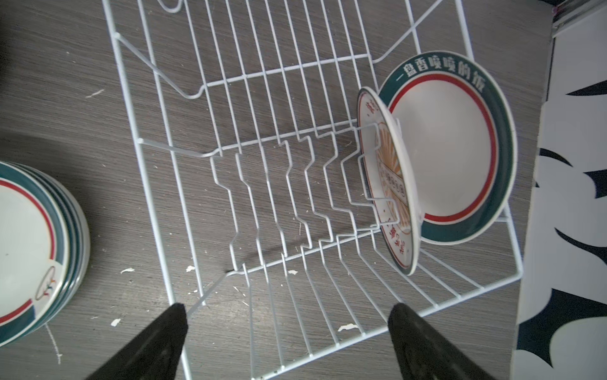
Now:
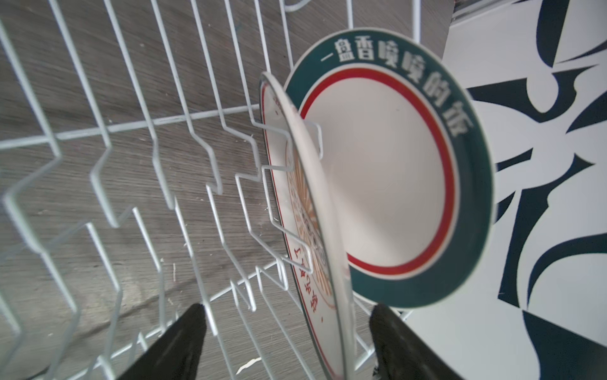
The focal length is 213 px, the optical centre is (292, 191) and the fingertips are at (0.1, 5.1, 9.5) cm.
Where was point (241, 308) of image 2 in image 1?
[344, 263]
